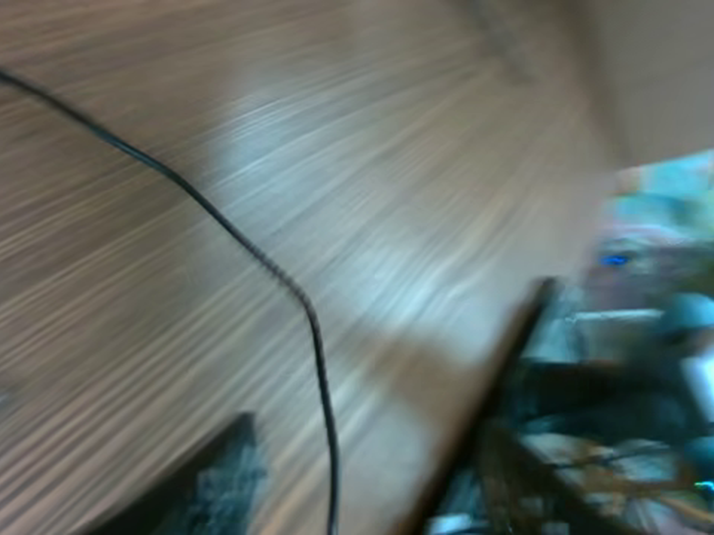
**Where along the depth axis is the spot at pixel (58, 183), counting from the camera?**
around 20.1 cm

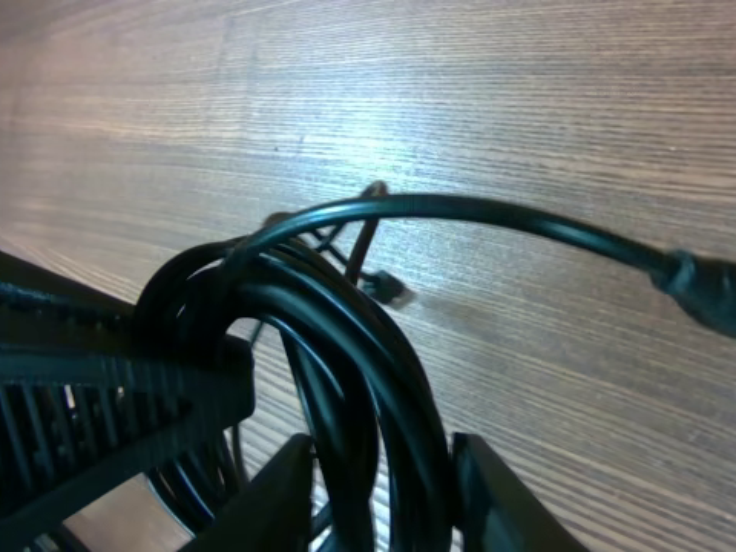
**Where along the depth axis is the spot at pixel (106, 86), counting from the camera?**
around 47.7 cm

